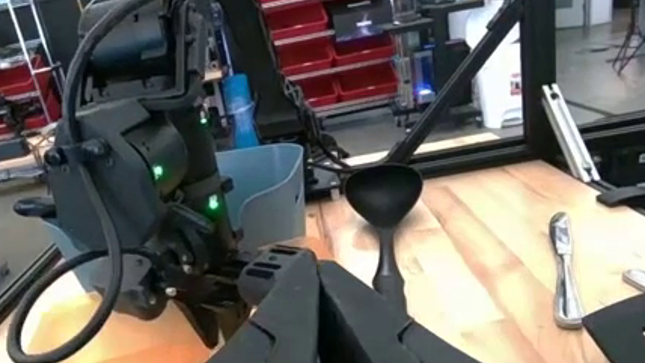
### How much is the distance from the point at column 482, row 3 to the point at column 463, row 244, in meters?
3.46m

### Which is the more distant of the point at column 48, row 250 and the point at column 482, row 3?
the point at column 482, row 3

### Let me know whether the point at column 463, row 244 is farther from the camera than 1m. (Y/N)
N

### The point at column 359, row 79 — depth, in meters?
3.87m

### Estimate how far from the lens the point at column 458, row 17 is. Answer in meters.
3.71m

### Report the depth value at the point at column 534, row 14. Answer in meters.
0.69m

